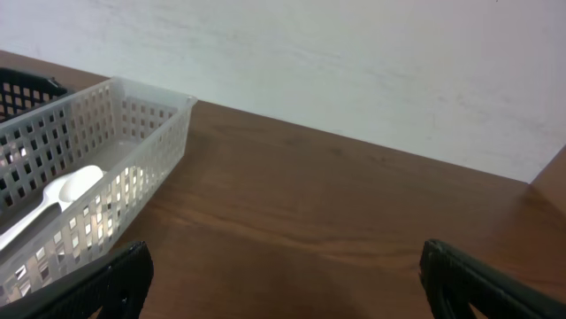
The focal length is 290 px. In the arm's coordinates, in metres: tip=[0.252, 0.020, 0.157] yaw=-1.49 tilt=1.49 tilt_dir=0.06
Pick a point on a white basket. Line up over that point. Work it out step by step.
White basket: pixel (115, 128)
Going straight down, the gripper lands: below the picture
Error right in the picture ≈ -0.219 m
Error up in the picture ≈ 0.316 m
Picture right, in the arm's axes = (cos(yaw), sin(yaw)) = (cos(-1.49), sin(-1.49)) = (0.081, -0.997)
Picture up, in the arm's axes = (-sin(yaw), cos(yaw)) = (0.997, 0.081)
Move = error right × picture right + error up × picture up = -0.219 × (0.081, -0.997) + 0.316 × (0.997, 0.081) = (0.297, 0.244) m
Target = tip + move = (0.252, 0.020) + (0.297, 0.244) = (0.549, 0.264) m
Length of the move = √(0.297² + 0.244²) = 0.384 m
Lined up already (within 0.02 m)? 0.384 ≥ 0.02, so no
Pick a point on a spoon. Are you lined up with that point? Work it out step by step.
Spoon: pixel (64, 190)
Going straight down, the gripper lands: below the picture
Error right in the picture ≈ -0.206 m
Error up in the picture ≈ 0.180 m
Picture right, in the arm's axes = (cos(yaw), sin(yaw)) = (cos(-1.49), sin(-1.49)) = (0.081, -0.997)
Picture up, in the arm's axes = (-sin(yaw), cos(yaw)) = (0.997, 0.081)
Move = error right × picture right + error up × picture up = -0.206 × (0.081, -0.997) + 0.180 × (0.997, 0.081) = (0.163, 0.220) m
Target = tip + move = (0.252, 0.020) + (0.163, 0.220) = (0.415, 0.240) m
Length of the move = √(0.163² + 0.220²) = 0.274 m
Lined up (within 0.02 m)? 0.274 ≥ 0.02, so no
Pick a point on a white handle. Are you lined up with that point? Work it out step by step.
White handle: pixel (16, 229)
Going straight down, the gripper lands: below the picture
Error right in the picture ≈ -0.214 m
Error up in the picture ≈ 0.128 m
Picture right, in the arm's axes = (cos(yaw), sin(yaw)) = (cos(-1.49), sin(-1.49)) = (0.081, -0.997)
Picture up, in the arm's axes = (-sin(yaw), cos(yaw)) = (0.997, 0.081)
Move = error right × picture right + error up × picture up = -0.214 × (0.081, -0.997) + 0.128 × (0.997, 0.081) = (0.110, 0.224) m
Target = tip + move = (0.252, 0.020) + (0.110, 0.224) = (0.362, 0.244) m
Length of the move = √(0.110² + 0.224²) = 0.250 m
Lined up (within 0.02 m)? 0.250 ≥ 0.02, so no
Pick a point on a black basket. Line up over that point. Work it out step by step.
Black basket: pixel (28, 89)
Going straight down, the gripper lands: below the picture
Error right in the picture ≈ -0.296 m
Error up in the picture ≈ 0.274 m
Picture right, in the arm's axes = (cos(yaw), sin(yaw)) = (cos(-1.49), sin(-1.49)) = (0.081, -0.997)
Picture up, in the arm's axes = (-sin(yaw), cos(yaw)) = (0.997, 0.081)
Move = error right × picture right + error up × picture up = -0.296 × (0.081, -0.997) + 0.274 × (0.997, 0.081) = (0.249, 0.317) m
Target = tip + move = (0.252, 0.020) + (0.249, 0.317) = (0.501, 0.337) m
Length of the move = √(0.249² + 0.317²) = 0.403 m
Lined up already (within 0.02 m)? 0.403 ≥ 0.02, so no
